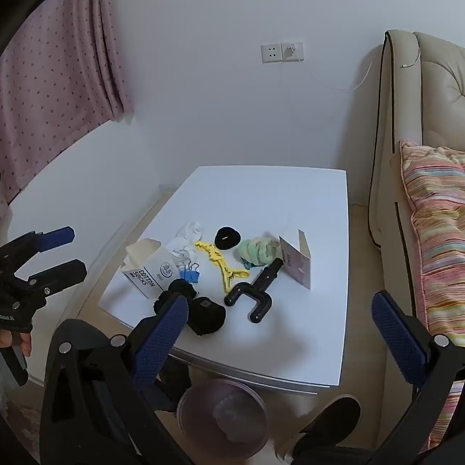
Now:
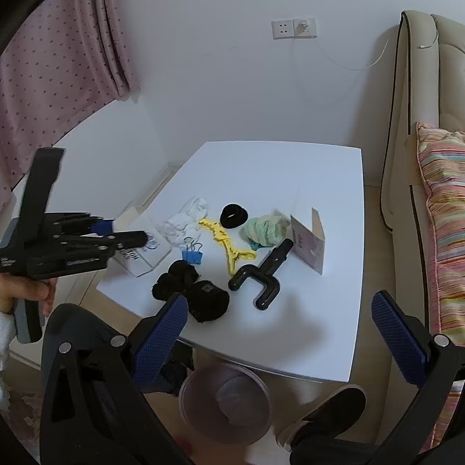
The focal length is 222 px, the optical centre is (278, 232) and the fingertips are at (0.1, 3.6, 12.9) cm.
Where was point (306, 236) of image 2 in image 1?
[294, 255]
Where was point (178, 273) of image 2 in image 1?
[178, 291]
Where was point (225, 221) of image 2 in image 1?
[220, 243]
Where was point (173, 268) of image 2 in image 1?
[172, 286]
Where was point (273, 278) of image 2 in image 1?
[265, 294]
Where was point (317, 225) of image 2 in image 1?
[303, 245]
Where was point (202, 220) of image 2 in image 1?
[198, 242]
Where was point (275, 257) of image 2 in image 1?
[266, 275]
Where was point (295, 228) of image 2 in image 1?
[284, 248]
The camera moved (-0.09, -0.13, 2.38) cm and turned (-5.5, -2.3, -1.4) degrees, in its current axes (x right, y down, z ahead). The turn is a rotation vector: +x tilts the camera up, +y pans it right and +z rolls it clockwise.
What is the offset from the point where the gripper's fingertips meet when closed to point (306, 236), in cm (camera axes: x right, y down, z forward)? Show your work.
In image 1: (294, 255)
Lens distortion: small
With the camera's turn undone = (294, 255) rotated by (5.5, 2.3, 1.4) degrees = (303, 234)
Shift in x = 303 - 306 = -3 px, too small to triangulate
Estimated depth ≈ 20.5 cm
Right of the camera = (x - centre x) * depth / focal length = (306 - 278) * 20.5 / 222 = 2.6 cm
Down from the camera = (y - centre y) * depth / focal length = (236 - 232) * 20.5 / 222 = 0.4 cm
Offset = (right, down, depth) - fingertips = (2.6, 0.4, 20.5) - (0.1, 3.6, 12.9) = (2.5, -3.2, 7.6) cm
Between the fingers? no
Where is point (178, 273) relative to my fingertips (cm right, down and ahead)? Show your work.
In image 1: (178, 291)
Lens distortion: too large to triangulate
Estimated depth ≈ 21.4 cm
Right of the camera ≈ -10.6 cm
Down from the camera ≈ 4.4 cm
Offset = (right, down, depth) - fingertips = (-10.6, 4.4, 21.4) - (0.1, 3.6, 12.9) = (-10.7, 0.8, 8.5) cm
Between the fingers? no
